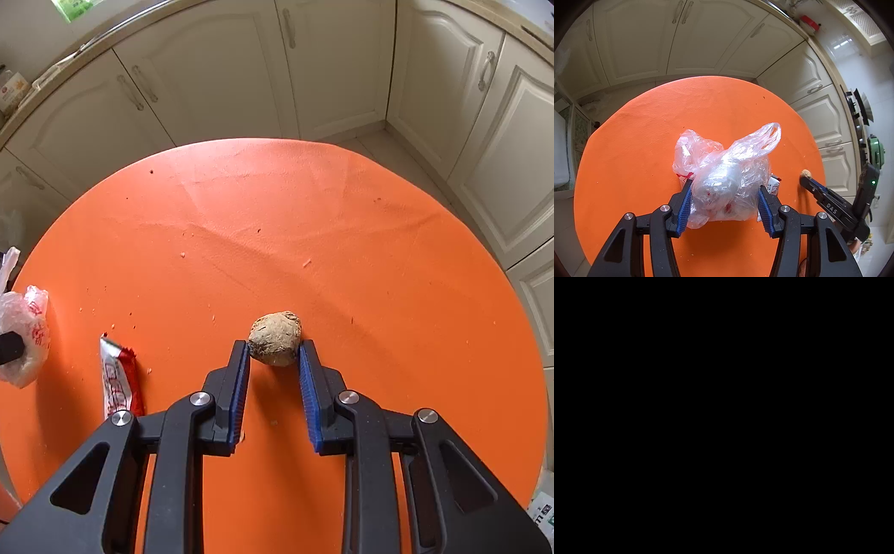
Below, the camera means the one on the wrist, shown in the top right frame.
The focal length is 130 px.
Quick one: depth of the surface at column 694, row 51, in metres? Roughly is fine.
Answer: 0.66 m
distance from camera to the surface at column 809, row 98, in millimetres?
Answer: 880 mm
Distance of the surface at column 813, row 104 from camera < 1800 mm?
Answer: Yes
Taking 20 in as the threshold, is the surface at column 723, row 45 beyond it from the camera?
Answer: Yes
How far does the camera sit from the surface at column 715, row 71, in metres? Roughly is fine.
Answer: 0.96 m
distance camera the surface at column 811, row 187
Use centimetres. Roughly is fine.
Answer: 25 cm
